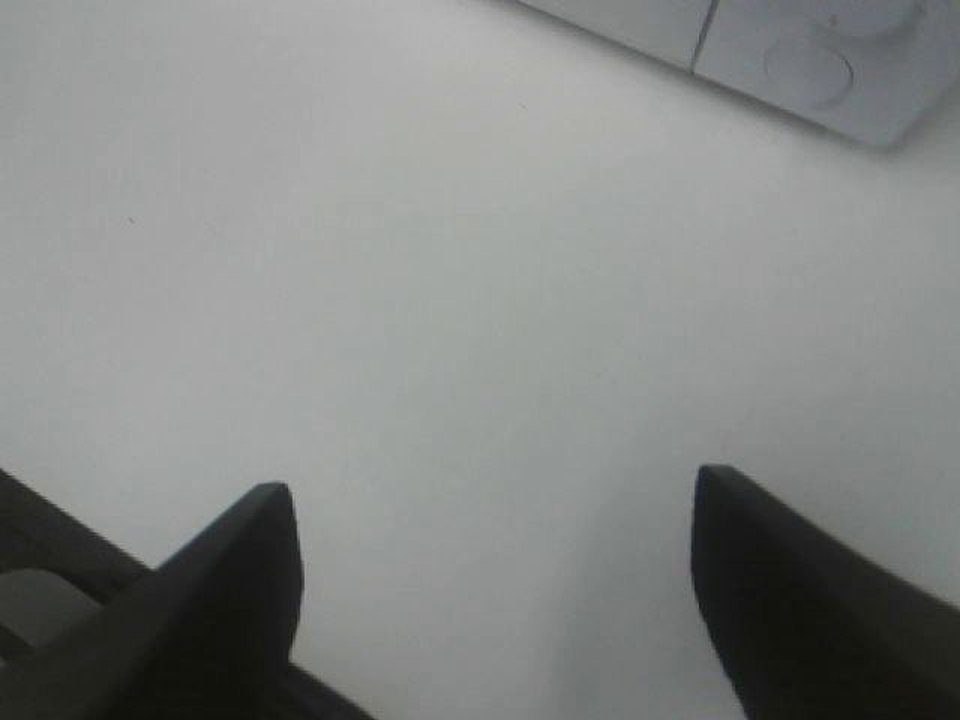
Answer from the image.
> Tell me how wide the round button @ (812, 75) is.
0.036 m
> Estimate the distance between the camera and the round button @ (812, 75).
0.308 m
